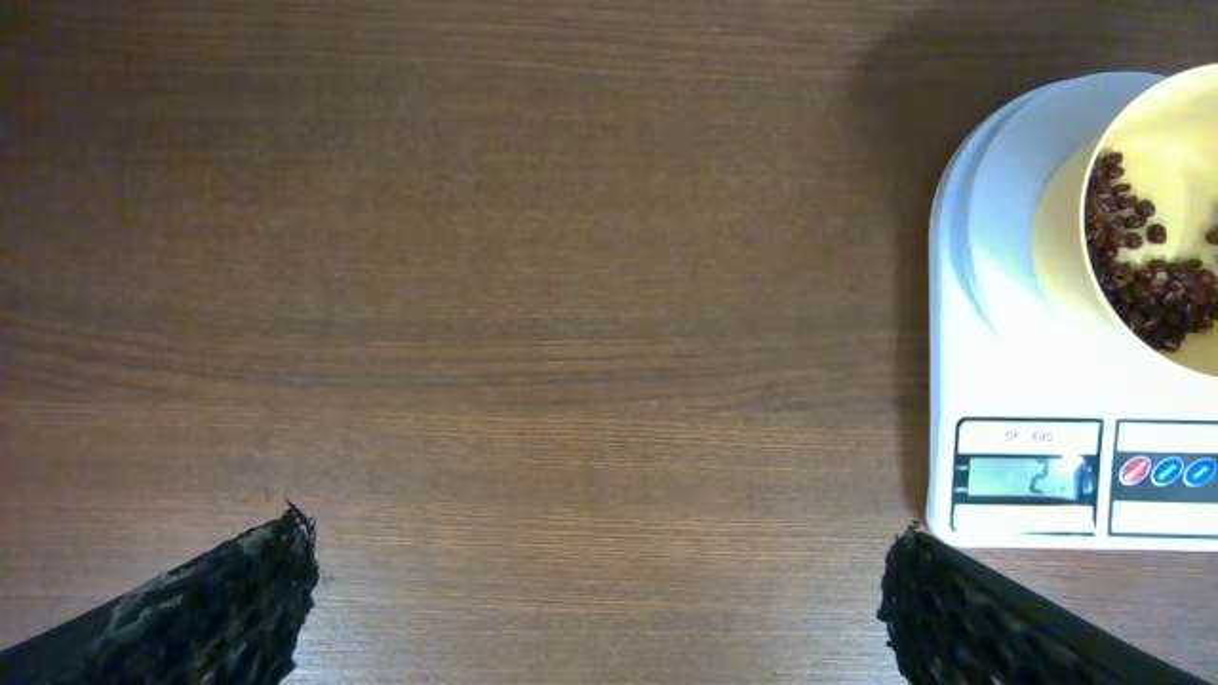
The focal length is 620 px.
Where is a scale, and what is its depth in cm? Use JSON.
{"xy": [1072, 415], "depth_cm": 28.4}
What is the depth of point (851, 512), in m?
0.305
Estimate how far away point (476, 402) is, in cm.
31.0
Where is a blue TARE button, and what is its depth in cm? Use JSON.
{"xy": [1169, 467], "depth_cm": 28.5}
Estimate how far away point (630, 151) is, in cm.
31.7
